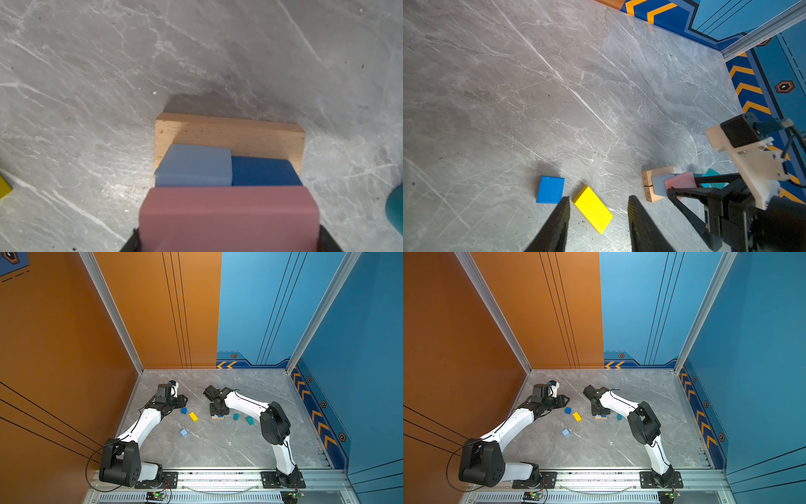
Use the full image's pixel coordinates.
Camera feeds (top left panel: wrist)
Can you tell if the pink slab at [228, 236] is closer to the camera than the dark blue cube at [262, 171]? Yes
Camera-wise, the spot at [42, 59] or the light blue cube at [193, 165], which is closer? The light blue cube at [193, 165]
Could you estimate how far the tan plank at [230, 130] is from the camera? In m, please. 0.12m
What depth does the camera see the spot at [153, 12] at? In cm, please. 13cm
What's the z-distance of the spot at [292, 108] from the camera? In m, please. 0.13m
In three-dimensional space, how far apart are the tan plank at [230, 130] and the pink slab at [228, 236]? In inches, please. 2in
